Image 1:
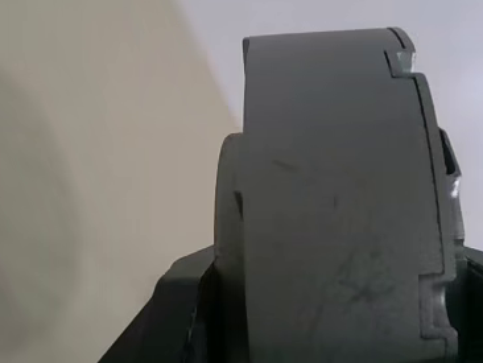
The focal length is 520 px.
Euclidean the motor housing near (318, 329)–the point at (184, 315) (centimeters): 1.9
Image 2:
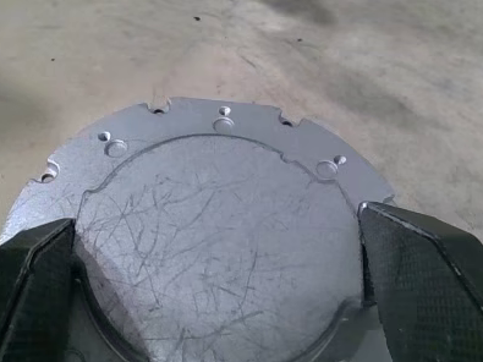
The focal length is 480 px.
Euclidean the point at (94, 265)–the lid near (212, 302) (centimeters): 2.4
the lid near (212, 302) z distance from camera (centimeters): 9.1
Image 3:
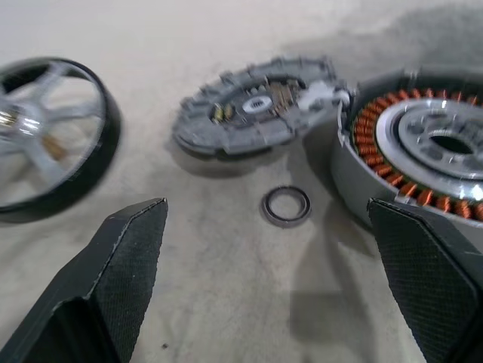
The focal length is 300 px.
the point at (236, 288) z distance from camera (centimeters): 11.1
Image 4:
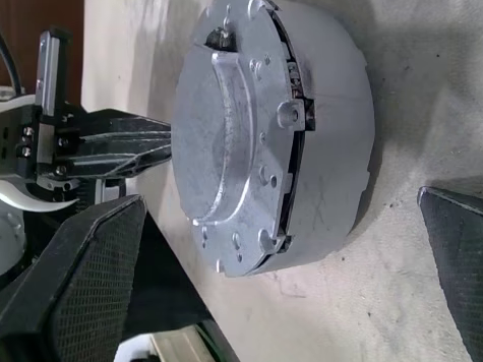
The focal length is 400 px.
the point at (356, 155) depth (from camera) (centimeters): 9.8
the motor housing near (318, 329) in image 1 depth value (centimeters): 7.1
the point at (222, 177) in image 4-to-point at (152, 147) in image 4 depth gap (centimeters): 6.9
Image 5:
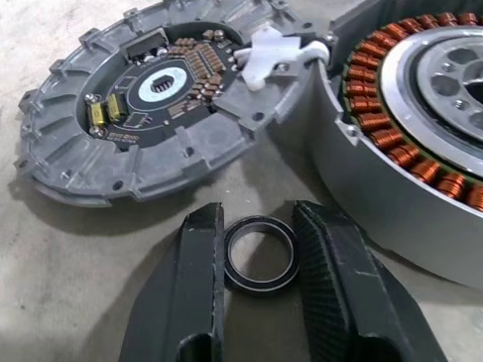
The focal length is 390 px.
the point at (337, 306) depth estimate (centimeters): 6.4
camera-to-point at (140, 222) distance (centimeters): 10.4
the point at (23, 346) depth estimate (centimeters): 8.6
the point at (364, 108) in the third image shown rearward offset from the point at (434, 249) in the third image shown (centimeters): 7.6
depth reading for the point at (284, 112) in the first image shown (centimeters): 8.7
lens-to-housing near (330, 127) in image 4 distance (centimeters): 9.2
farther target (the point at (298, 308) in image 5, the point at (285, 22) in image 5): point at (285, 22) in image 5
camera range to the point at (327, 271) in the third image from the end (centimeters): 11.2
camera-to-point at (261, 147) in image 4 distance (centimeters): 9.7
